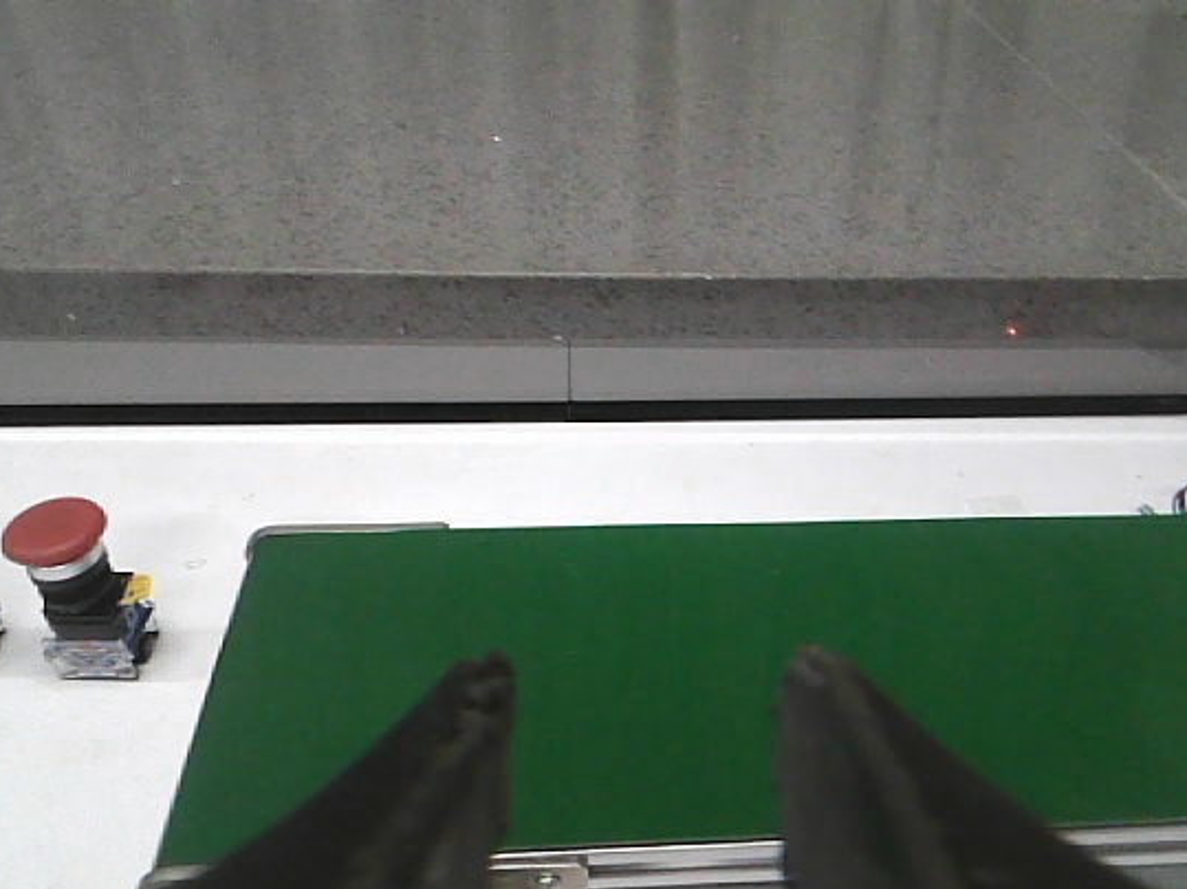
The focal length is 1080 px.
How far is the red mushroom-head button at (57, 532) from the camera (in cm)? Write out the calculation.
True size ≈ 3.7 cm
Edges: (3, 532), (102, 532)
Size in pixels = 102 - 3 = 99 px
Distance from the camera = focal length · true size / size in pixels = 1080 · 3.7 / 99 = 40.4 cm
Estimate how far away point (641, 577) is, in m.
0.42
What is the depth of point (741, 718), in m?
0.37
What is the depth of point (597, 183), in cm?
66.1
